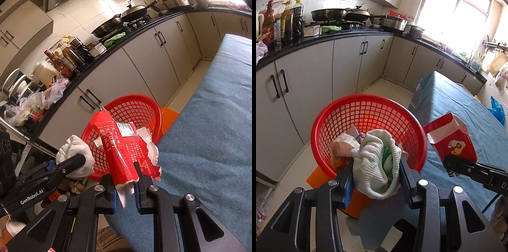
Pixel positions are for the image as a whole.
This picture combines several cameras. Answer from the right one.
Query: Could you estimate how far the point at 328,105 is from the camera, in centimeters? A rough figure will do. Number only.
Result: 22
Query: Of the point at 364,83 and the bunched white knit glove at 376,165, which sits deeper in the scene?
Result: point at 364,83
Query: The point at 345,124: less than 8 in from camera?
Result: no
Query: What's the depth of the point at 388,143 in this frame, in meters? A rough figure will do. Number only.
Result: 0.11
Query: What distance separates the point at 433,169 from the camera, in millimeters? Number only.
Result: 188
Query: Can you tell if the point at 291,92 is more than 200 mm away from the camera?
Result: yes
